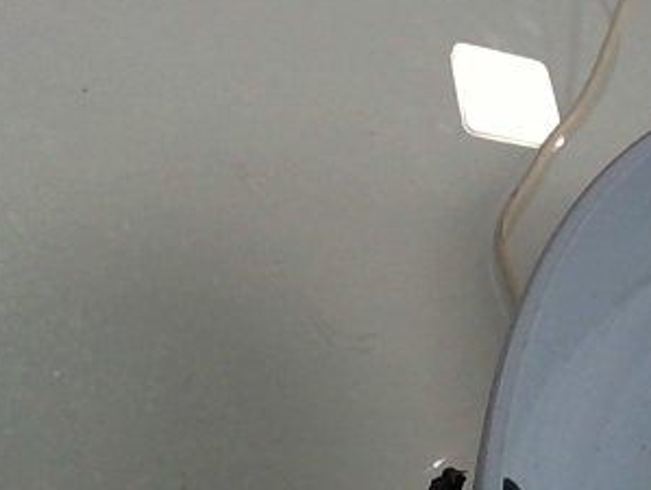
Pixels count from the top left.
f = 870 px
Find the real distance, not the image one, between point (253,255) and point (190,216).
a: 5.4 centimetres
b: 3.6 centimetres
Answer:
b
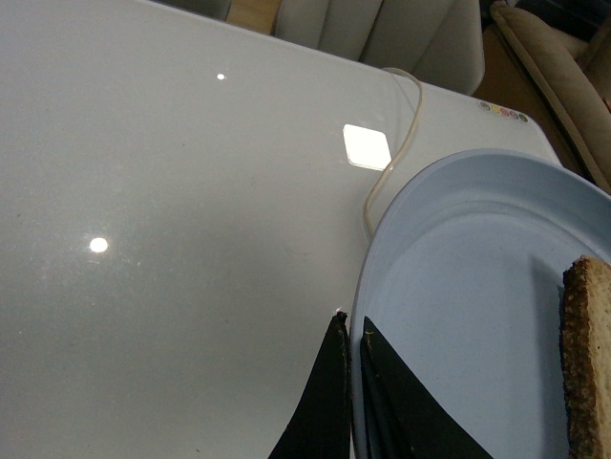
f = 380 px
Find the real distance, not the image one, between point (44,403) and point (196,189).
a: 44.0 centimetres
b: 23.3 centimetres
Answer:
b
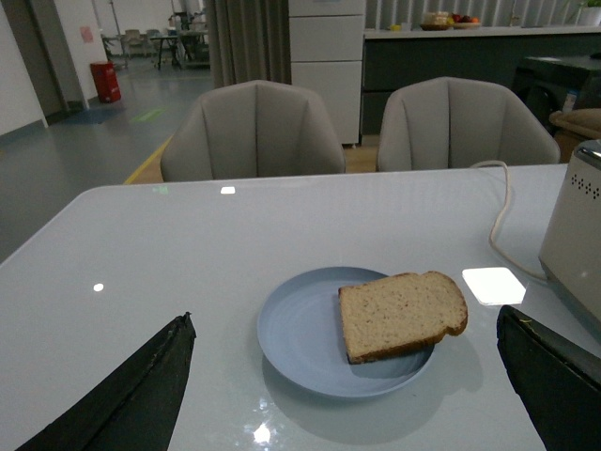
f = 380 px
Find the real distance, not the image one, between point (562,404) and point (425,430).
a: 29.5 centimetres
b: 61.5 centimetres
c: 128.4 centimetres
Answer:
a
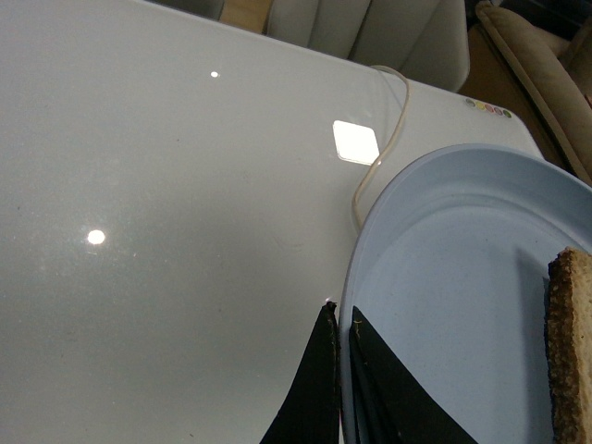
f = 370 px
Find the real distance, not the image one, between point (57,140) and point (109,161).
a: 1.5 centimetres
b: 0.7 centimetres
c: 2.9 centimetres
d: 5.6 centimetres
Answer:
d
